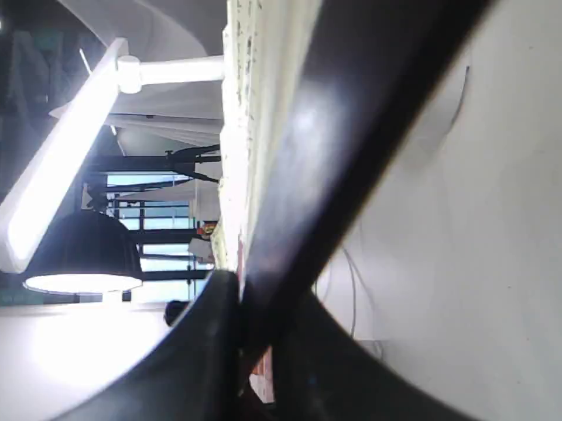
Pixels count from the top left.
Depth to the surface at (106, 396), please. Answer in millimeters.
67

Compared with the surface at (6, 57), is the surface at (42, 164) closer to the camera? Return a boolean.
True

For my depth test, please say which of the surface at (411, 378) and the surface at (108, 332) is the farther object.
surface at (108, 332)

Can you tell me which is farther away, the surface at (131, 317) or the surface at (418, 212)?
surface at (131, 317)

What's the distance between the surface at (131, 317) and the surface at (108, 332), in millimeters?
180

